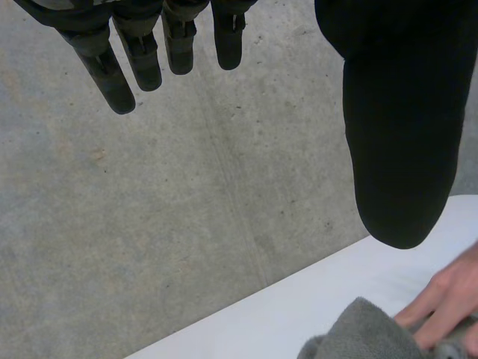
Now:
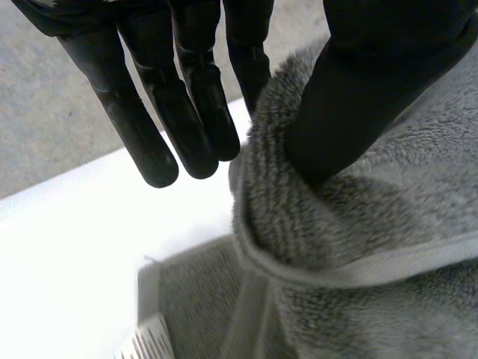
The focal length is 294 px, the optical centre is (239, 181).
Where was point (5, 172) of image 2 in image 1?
[105, 343]
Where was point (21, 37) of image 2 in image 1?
[141, 226]
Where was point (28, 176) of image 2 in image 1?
[122, 347]
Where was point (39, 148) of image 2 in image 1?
[137, 319]
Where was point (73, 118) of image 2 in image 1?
[169, 290]
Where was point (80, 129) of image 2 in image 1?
[173, 299]
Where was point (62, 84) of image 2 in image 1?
[165, 261]
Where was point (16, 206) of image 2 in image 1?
out of view
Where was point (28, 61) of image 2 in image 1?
[143, 245]
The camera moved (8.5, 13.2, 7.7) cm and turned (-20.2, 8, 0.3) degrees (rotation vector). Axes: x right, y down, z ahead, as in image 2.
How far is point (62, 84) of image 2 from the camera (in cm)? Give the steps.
In image 1: (165, 261)
Lens distortion: small
With the camera's turn undone = (165, 261) rotated by (20.2, -8, -0.3) degrees = (123, 157)
Parallax in y = 157 - 84 = 73 px
Pixels from centre = 157 - 181 = -24 px
Depth = (focal length · move down - pixels from centre · move ahead) / parallax = (294 · 13.2 - (-24) · 7.7) / 73 = (3880.8 - (-184.8)) / 73 = 4065.6 / 73 = 55.7 cm
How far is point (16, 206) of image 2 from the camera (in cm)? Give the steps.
In image 1: out of view, so can't triangulate
Depth ≈ 49.6 cm
